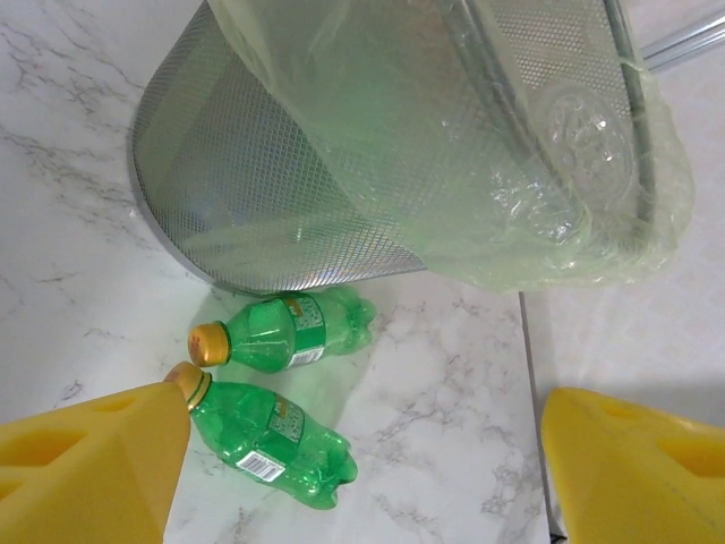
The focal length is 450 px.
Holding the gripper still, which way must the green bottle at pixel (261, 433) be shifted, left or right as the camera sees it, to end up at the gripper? right
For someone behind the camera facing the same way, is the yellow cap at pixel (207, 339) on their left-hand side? yes
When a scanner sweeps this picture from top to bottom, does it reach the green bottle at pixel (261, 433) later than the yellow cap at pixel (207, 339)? yes
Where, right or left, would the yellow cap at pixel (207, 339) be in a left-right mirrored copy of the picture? right
